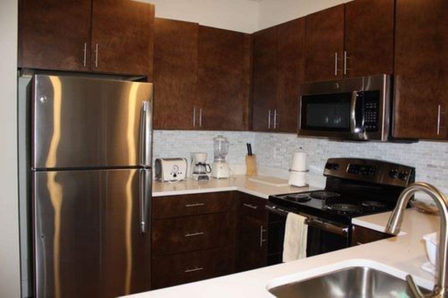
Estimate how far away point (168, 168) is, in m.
3.332
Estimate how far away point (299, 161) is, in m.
3.137
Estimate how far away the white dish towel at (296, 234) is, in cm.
252.0
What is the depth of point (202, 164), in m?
3.525
